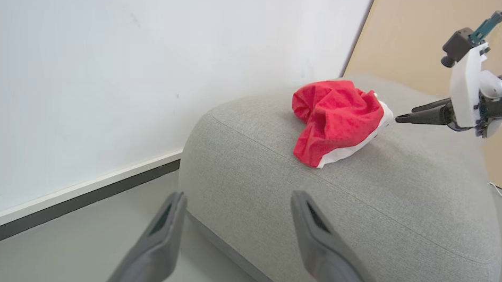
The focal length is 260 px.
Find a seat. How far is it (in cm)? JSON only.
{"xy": [397, 214], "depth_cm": 34.9}
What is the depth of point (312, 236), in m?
0.084
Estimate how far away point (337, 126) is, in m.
0.355
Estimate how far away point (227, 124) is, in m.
0.479
